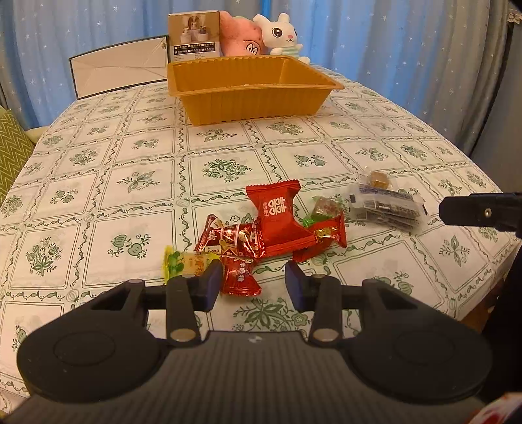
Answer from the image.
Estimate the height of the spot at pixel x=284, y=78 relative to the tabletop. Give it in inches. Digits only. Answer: 0.8
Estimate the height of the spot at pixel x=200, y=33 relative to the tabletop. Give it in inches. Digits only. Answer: 4.6
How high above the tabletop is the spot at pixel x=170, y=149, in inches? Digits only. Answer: 0.0
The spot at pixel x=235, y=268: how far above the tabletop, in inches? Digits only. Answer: 0.7
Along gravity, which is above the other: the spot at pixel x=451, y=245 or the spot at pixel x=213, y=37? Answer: spot at pixel x=213, y=37
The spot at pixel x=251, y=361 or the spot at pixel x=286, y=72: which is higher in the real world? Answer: spot at pixel x=251, y=361
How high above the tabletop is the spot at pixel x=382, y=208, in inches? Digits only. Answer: 0.8
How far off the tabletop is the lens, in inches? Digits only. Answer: 6.2
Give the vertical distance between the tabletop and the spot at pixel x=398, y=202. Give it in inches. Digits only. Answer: 0.8
